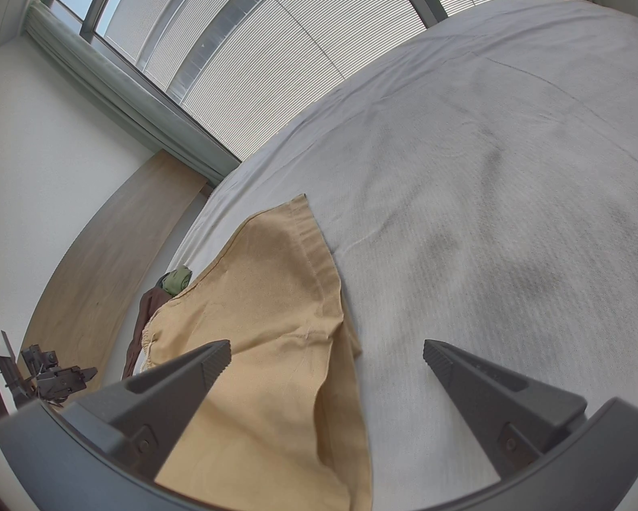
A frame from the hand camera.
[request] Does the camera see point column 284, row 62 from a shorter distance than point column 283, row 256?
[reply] no
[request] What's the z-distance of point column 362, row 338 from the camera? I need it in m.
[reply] Depth: 0.125 m.
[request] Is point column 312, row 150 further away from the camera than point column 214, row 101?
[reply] no
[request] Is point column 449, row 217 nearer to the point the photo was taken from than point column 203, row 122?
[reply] yes
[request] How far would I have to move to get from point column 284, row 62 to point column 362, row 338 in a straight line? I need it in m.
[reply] Around 1.255 m, point to point.
